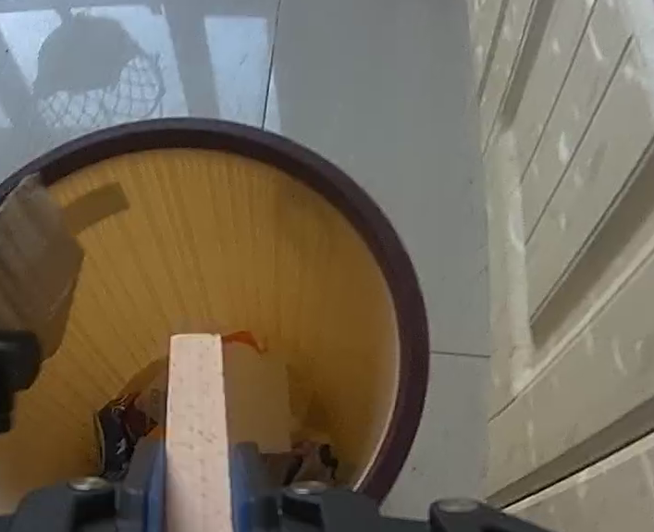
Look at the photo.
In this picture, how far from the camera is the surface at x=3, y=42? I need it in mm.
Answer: 741 mm.
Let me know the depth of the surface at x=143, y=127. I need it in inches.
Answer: 13.7 in.
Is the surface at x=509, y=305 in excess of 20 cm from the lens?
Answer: Yes.
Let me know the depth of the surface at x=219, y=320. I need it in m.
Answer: 0.506 m.
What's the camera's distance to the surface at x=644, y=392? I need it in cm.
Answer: 23.8 cm.
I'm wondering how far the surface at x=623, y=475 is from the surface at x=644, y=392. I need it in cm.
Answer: 3.4 cm.
